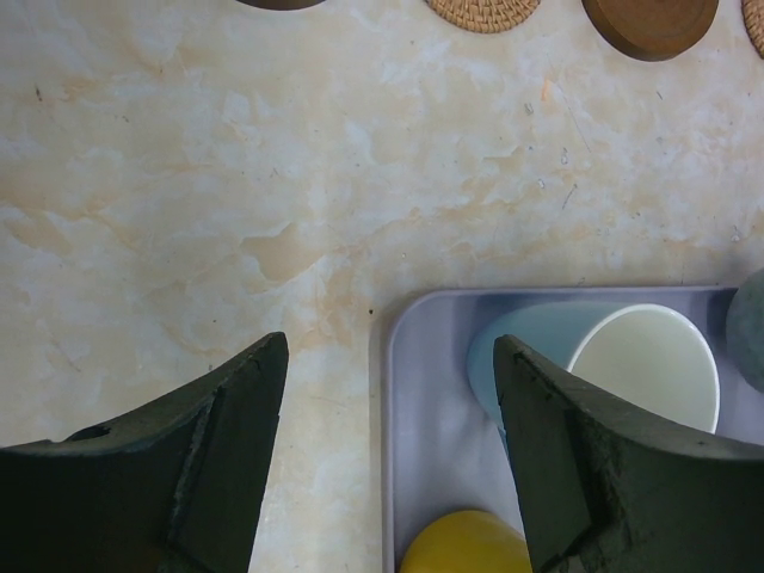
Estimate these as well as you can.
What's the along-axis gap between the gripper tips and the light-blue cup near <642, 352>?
About 3.6 cm
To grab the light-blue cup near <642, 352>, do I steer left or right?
Right
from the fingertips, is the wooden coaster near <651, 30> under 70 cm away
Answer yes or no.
Yes
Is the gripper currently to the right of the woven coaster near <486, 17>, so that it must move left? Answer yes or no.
No
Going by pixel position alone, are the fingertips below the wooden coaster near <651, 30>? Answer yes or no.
Yes
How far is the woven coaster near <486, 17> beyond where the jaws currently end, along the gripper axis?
About 22.0 cm
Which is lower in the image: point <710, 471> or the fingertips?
Point <710, 471>
